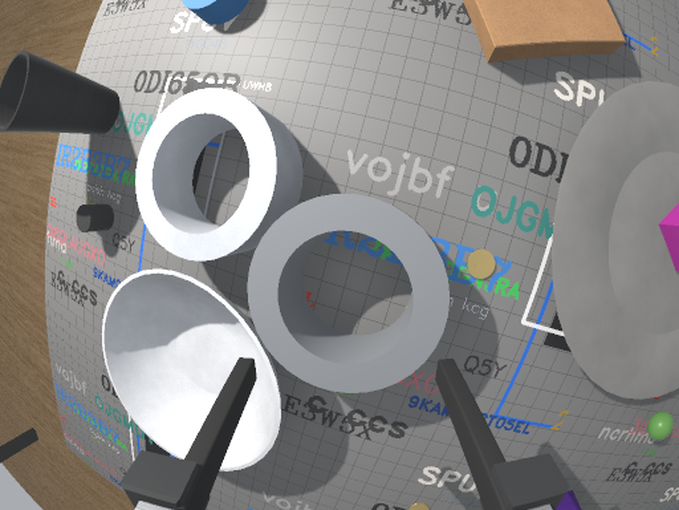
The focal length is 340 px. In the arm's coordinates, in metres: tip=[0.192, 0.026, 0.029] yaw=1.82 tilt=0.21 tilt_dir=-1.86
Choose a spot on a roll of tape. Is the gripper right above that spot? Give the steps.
Roll of tape: pixel (326, 344)
Going straight down, the gripper lands at: (375, 300)
Error right in the image ≈ -0.027 m
Error up in the image ≈ -0.023 m
Image right, in the arm's axes = (cos(yaw), sin(yaw)) = (cos(1.82), sin(1.82)) = (-0.247, 0.969)
Image up, in the arm's axes = (-sin(yaw), cos(yaw)) = (-0.969, -0.247)
Move = error right × image right + error up × image up = -0.027 × (-0.247, 0.969) + (-0.023) × (-0.969, -0.247) = (0.029, -0.020) m
Target = tip + move = (0.192, 0.026) + (0.029, -0.020) = (0.221, 0.006) m
Length of the move = √(0.029² + (-0.020)²) = 0.035 m
Lined up (within 0.02 m)? 0.035 ≥ 0.02, so no
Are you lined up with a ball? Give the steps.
Ball: pixel (659, 425)
Going straight down, the gripper lands at: (375, 300)
Error right in the image ≈ 0.259 m
Error up in the image ≈ -0.105 m
Image right, in the arm's axes = (cos(yaw), sin(yaw)) = (cos(1.82), sin(1.82)) = (-0.247, 0.969)
Image up, in the arm's axes = (-sin(yaw), cos(yaw)) = (-0.969, -0.247)
Move = error right × image right + error up × image up = 0.259 × (-0.247, 0.969) + (-0.105) × (-0.969, -0.247) = (0.038, 0.277) m
Target = tip + move = (0.192, 0.026) + (0.038, 0.277) = (0.230, 0.303) m
Length of the move = √(0.038² + 0.277²) = 0.280 m
Lined up (within 0.02 m)? 0.280 ≥ 0.02, so no
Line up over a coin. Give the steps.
Coin: pixel (480, 263)
Going straight down, the gripper lands at: (375, 300)
Error right in the image ≈ 0.070 m
Error up in the image ≈ 0.028 m
Image right, in the arm's axes = (cos(yaw), sin(yaw)) = (cos(1.82), sin(1.82)) = (-0.247, 0.969)
Image up, in the arm's axes = (-sin(yaw), cos(yaw)) = (-0.969, -0.247)
Move = error right × image right + error up × image up = 0.070 × (-0.247, 0.969) + 0.028 × (-0.969, -0.247) = (-0.044, 0.061) m
Target = tip + move = (0.192, 0.026) + (-0.044, 0.061) = (0.148, 0.087) m
Length of the move = √((-0.044)² + 0.061²) = 0.075 m
Lined up before moving (within 0.02 m)? 0.075 ≥ 0.02, so no
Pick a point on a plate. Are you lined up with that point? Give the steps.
Plate: pixel (621, 243)
Going straight down, the gripper lands at: (375, 300)
Error right in the image ≈ 0.181 m
Error up in the image ≈ 0.045 m
Image right, in the arm's axes = (cos(yaw), sin(yaw)) = (cos(1.82), sin(1.82)) = (-0.247, 0.969)
Image up, in the arm's axes = (-sin(yaw), cos(yaw)) = (-0.969, -0.247)
Move = error right × image right + error up × image up = 0.181 × (-0.247, 0.969) + 0.045 × (-0.969, -0.247) = (-0.088, 0.164) m
Target = tip + move = (0.192, 0.026) + (-0.088, 0.164) = (0.104, 0.190) m
Length of the move = √((-0.088)² + 0.164²) = 0.186 m
Lined up (within 0.02 m)? 0.186 ≥ 0.02, so no
